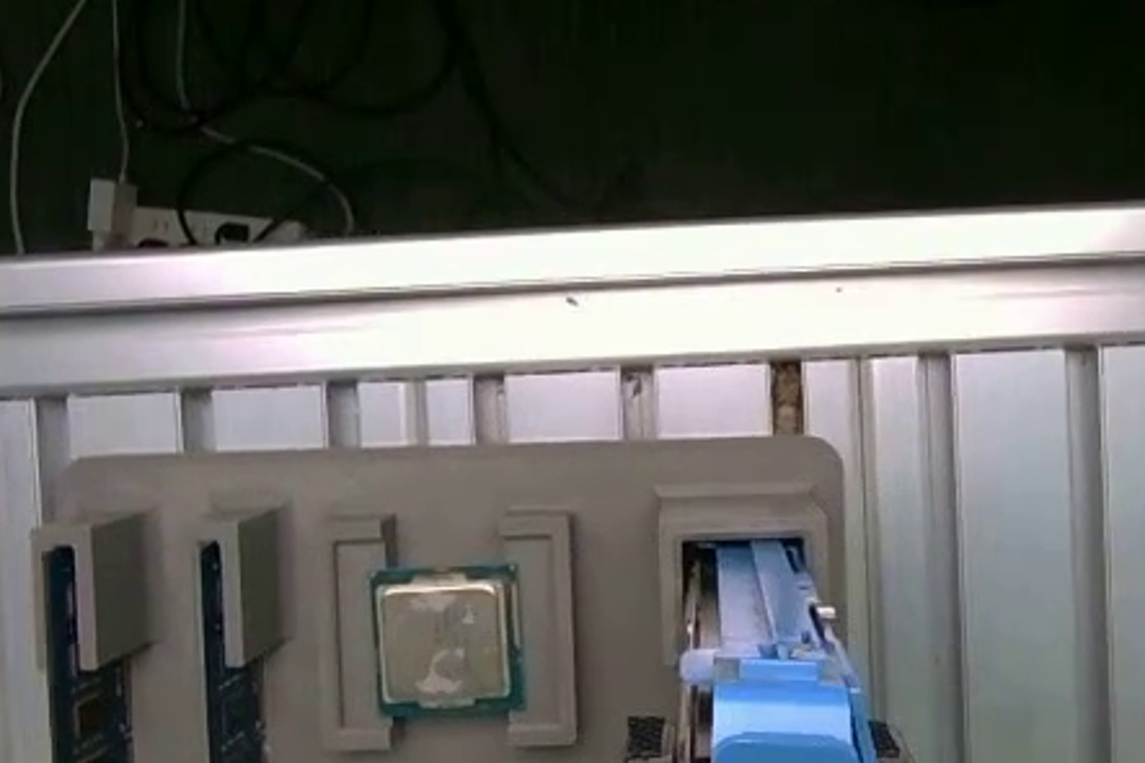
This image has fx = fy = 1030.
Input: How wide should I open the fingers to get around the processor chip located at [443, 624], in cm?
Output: 3.4 centimetres.
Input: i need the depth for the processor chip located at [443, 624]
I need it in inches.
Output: 10.1 inches.
